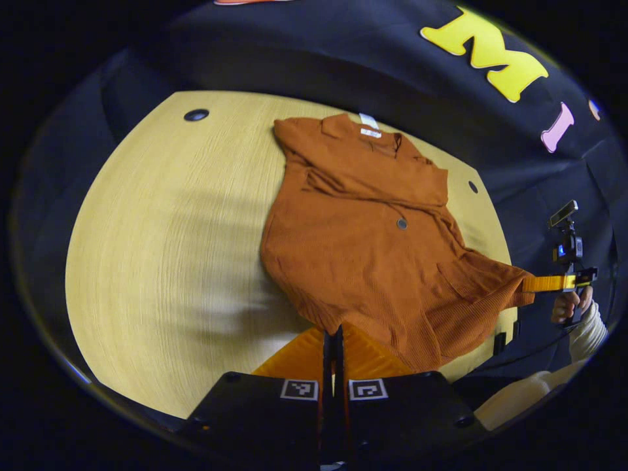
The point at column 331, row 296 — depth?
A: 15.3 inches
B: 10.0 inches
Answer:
B
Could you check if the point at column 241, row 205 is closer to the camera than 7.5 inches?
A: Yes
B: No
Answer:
B
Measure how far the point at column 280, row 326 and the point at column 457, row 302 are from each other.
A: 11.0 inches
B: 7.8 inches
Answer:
A
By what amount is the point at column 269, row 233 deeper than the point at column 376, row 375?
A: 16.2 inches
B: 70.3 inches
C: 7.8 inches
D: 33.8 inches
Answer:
C
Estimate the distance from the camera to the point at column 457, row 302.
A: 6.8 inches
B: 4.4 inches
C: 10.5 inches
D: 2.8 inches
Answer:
C
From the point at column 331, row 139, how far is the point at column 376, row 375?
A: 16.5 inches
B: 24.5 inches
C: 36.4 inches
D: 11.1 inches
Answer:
A
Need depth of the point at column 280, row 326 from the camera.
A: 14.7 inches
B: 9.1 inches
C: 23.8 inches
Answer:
B
